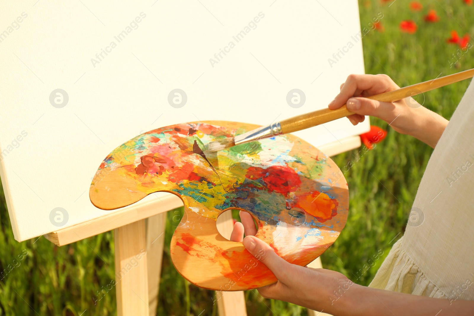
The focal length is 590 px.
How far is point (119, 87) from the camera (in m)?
0.902
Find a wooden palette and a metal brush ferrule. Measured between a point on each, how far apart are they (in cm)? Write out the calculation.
Wooden palette: pixel (224, 185), depth ≈ 84.8 cm
Metal brush ferrule: pixel (259, 133), depth ≈ 83.2 cm
Gap in the image plane ≈ 8.8 cm
Depth gap = 84.8 - 83.2 = 1.6 cm
Distance = √(gap in the image plane² + depth gap²) = √(8.8² + 1.6²) = 8.9 cm
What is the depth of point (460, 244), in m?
0.757
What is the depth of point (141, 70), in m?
0.917
